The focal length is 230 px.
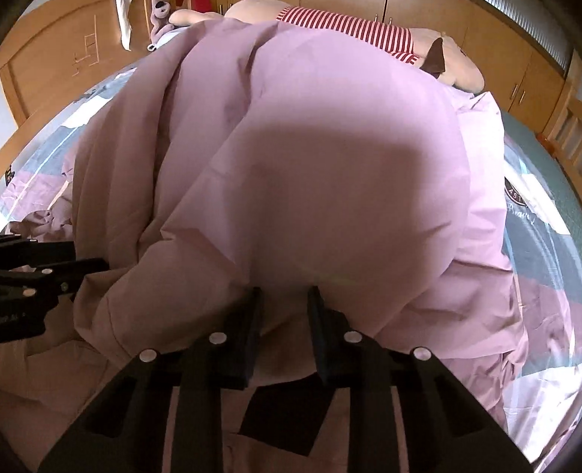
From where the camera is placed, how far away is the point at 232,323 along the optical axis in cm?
8.8

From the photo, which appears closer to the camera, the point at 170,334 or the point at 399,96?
the point at 170,334

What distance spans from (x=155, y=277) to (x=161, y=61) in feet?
0.535

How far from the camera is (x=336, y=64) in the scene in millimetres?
109

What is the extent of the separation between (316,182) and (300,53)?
0.276 ft

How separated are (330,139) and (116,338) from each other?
0.144m

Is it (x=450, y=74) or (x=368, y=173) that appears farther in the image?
(x=450, y=74)

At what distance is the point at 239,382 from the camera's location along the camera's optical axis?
0.062 metres

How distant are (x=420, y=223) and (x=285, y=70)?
11.7 cm

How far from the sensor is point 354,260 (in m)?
0.117

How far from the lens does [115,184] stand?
10.9 centimetres

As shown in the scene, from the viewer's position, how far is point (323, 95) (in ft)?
0.354

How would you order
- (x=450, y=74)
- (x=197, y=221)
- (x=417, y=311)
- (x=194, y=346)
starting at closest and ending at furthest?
(x=194, y=346), (x=197, y=221), (x=417, y=311), (x=450, y=74)

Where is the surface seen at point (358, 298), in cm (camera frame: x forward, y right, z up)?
(11.9, 3.7, -3.3)

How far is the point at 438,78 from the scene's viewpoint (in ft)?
1.709

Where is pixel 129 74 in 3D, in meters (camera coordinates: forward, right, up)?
(0.493, -0.546, 0.555)

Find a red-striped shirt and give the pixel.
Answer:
(346, 25)

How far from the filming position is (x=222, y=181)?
10.3 centimetres
